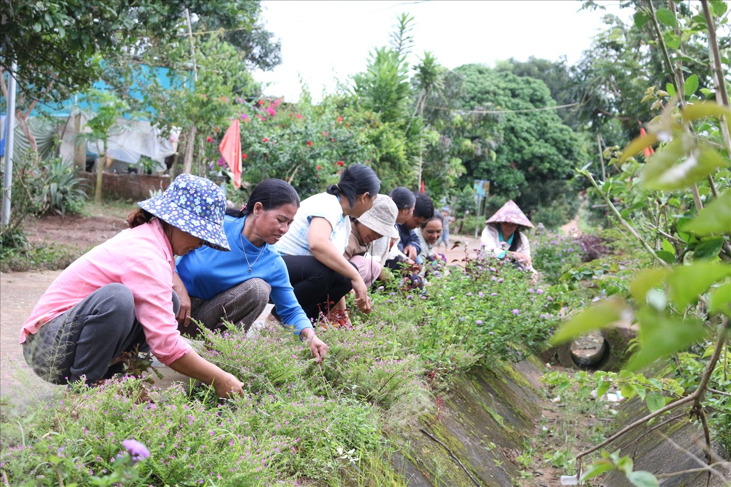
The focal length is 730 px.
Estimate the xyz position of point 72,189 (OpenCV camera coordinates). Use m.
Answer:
(-6.68, -1.23, 16.69)

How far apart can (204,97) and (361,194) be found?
9135 mm

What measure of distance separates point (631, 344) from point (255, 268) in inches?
74.2

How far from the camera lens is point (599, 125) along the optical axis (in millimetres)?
21000

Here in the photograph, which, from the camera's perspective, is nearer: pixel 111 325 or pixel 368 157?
pixel 111 325

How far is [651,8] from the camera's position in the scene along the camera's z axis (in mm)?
2016

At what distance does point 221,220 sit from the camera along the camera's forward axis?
322cm

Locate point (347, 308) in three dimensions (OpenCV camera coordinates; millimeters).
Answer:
(-118, 421, 4734)

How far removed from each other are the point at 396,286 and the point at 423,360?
109 cm

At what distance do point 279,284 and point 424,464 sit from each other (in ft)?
4.08

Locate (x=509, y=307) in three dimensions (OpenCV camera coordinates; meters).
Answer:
(1.01, 0.45, 5.16)

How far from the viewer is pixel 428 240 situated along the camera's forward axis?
278 inches

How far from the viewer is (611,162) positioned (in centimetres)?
272

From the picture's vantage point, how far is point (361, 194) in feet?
15.5

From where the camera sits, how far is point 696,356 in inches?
141

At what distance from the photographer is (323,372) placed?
340 centimetres

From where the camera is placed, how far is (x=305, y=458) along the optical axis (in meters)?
2.54

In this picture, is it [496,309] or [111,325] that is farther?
[496,309]

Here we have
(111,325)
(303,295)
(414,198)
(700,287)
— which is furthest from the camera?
(414,198)

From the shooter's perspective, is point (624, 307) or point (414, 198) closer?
point (624, 307)

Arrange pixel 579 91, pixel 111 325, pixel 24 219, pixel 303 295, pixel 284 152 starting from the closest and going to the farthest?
pixel 111 325
pixel 303 295
pixel 24 219
pixel 284 152
pixel 579 91

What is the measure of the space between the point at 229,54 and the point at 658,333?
14.2 meters

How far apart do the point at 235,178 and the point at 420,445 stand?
9.60 m
